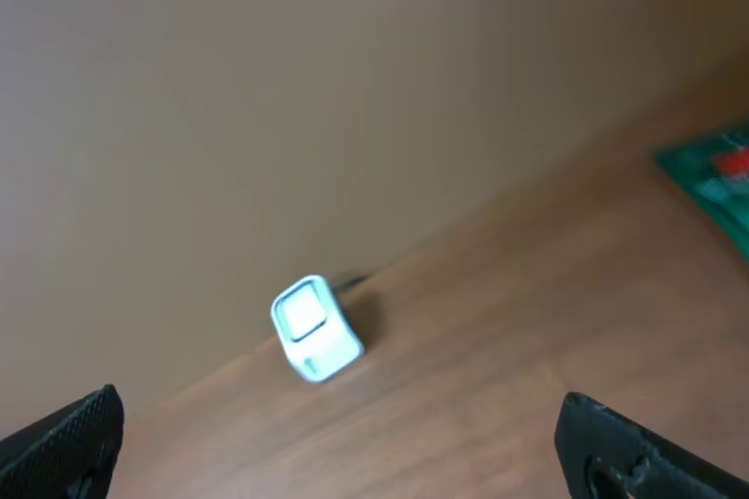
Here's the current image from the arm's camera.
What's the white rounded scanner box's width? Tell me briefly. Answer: About 0.094m, judging by the image.
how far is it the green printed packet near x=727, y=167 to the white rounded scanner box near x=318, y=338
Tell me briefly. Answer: approx 0.508m
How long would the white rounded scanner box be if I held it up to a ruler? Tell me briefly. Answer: Probably 0.139m.
